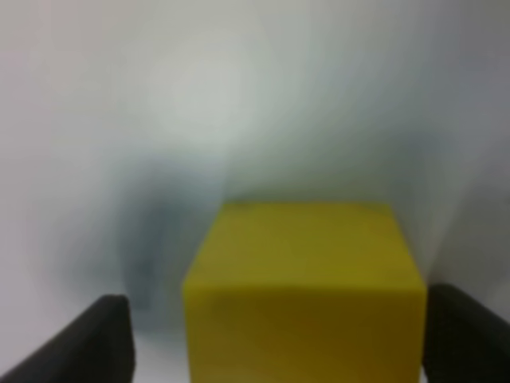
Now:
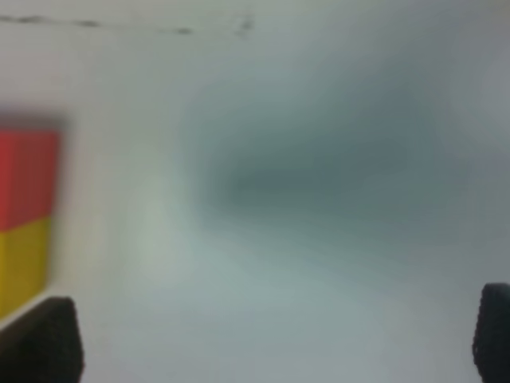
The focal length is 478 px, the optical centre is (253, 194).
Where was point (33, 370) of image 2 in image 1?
on the gripper
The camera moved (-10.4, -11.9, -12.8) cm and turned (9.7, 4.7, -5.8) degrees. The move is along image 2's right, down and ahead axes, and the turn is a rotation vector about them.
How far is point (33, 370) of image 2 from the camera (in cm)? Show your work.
Same point in image 1: it moves with the camera, so can't triangulate
Estimated depth: about 9.9 cm
